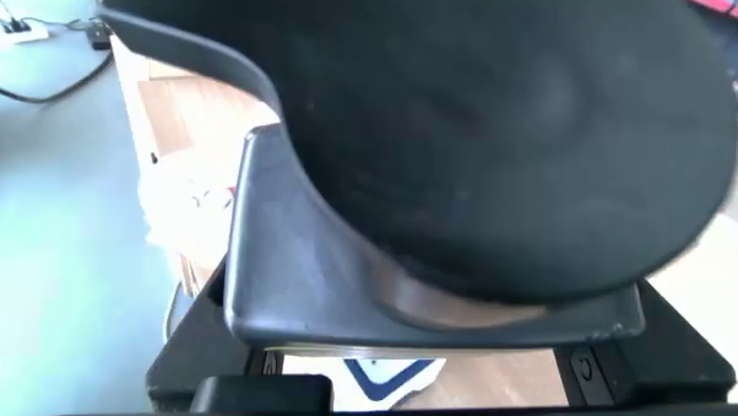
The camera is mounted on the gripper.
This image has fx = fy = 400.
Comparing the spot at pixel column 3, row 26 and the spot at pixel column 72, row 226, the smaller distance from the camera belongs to the spot at pixel column 72, row 226.
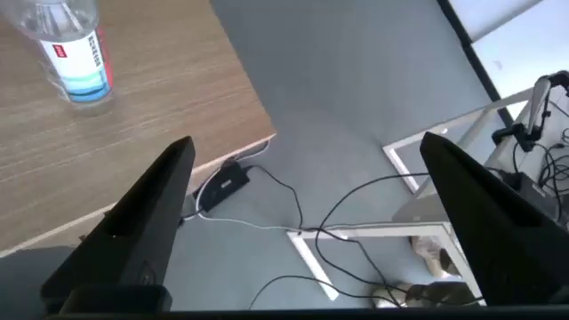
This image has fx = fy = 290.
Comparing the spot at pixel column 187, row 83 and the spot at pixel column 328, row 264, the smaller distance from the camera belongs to the spot at pixel column 187, row 83.
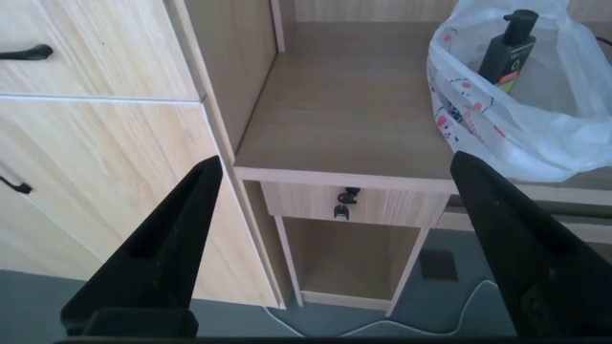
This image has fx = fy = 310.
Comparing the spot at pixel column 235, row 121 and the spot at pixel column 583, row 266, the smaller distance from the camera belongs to the spot at pixel column 583, row 266.
